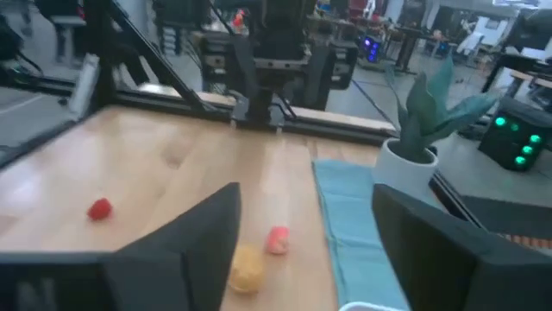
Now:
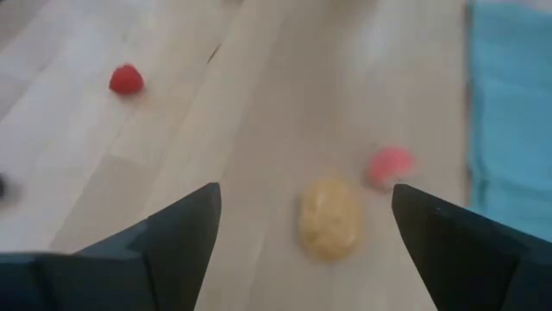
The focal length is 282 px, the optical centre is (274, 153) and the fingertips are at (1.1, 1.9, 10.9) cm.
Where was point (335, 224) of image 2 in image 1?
[252, 272]
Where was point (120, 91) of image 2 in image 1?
[95, 216]
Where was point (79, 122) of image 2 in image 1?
[60, 237]
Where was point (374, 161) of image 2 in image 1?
[270, 235]
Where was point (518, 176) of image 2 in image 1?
[353, 238]
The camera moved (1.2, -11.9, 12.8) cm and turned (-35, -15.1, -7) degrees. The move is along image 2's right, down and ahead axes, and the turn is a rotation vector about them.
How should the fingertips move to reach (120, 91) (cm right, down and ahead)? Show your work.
Same point in image 1: (95, 216)
Lens distortion: small
Without the rotation = (95, 216) rotated by (35, 15.1, 7) degrees = (183, 21)
Disparity in y = 21 - 91 = -70 px
Pixels from centre = 21 - 153 = -132 px
Depth = (focal length × move down - pixels from centre × move ahead) / disparity = (282 × (-11.9) - (-132) × 12.8) / (-70) = (-3355.8 - (-1689.6)) / (-70) = -1666.2 / (-70) = 23.8 cm
Right of the camera ≈ -13.1 cm
Down from the camera ≈ -5.4 cm
Offset = (right, down, depth) - fingertips = (-13.1, -5.4, 23.8) - (1.1, 1.9, 10.9) = (-14.2, -7.3, 12.9) cm
If I closed now, would that point be between the fingertips? no
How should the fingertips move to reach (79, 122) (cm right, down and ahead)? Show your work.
Same point in image 1: (60, 237)
Lens distortion: small
Without the rotation = (60, 237) rotated by (35, 15.1, 7) degrees = (158, 39)
Disparity in y = 39 - 122 = -83 px
Pixels from centre = 39 - 153 = -114 px
Depth = (focal length × move down - pixels from centre × move ahead) / disparity = (282 × (-11.9) - (-114) × 12.8) / (-83) = (-3355.8 - (-1459.2)) / (-83) = -1896.6 / (-83) = 22.9 cm
Right of the camera ≈ -16.0 cm
Down from the camera ≈ -2.6 cm
Offset = (right, down, depth) - fingertips = (-16.0, -2.6, 22.9) - (1.1, 1.9, 10.9) = (-17.1, -4.5, 12.0) cm
If I closed now, would that point be between the fingertips? no
